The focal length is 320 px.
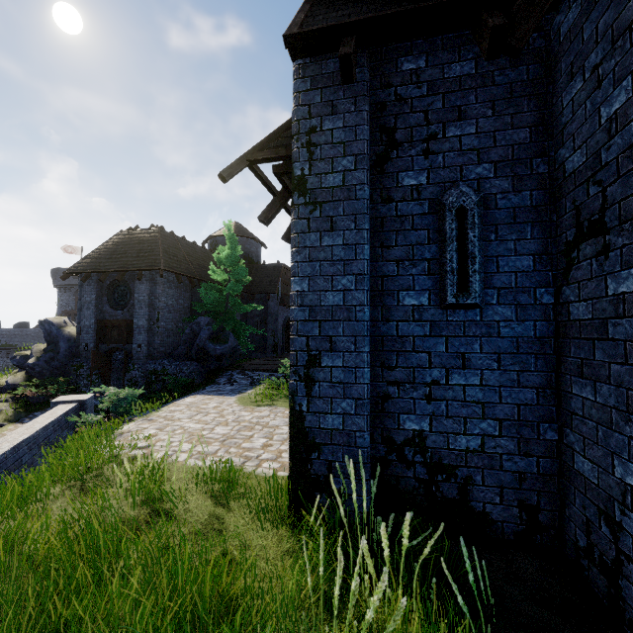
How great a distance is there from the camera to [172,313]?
19.8m

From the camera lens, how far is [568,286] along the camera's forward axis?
3293mm

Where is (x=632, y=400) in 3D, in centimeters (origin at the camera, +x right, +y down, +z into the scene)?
(242, 64, 243)

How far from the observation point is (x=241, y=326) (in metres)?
20.6

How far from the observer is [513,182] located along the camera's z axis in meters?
3.69

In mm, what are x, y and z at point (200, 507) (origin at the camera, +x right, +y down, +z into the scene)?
(-1551, 2553, 4223)

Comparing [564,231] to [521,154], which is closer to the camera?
[564,231]

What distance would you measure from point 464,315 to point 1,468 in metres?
8.83

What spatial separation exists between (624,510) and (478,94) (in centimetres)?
445

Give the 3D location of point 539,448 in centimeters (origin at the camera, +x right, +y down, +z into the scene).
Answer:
(247, 146, 350)

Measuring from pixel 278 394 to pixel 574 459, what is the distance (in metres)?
9.77

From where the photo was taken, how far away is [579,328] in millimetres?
3107

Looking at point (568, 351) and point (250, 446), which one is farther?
point (250, 446)

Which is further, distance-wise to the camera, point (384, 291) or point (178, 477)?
point (178, 477)

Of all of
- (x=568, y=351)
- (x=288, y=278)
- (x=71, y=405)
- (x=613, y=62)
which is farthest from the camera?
(x=288, y=278)

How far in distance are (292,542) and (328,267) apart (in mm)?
3147

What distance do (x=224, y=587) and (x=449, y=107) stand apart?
553 centimetres

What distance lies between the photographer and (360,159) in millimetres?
3895

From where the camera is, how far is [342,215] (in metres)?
3.91

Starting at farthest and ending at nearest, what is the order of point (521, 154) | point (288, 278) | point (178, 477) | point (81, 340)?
point (288, 278)
point (81, 340)
point (178, 477)
point (521, 154)

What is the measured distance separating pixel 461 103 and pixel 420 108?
0.47 metres

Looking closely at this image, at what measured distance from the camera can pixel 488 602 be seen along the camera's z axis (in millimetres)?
2756

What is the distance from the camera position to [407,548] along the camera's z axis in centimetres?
306
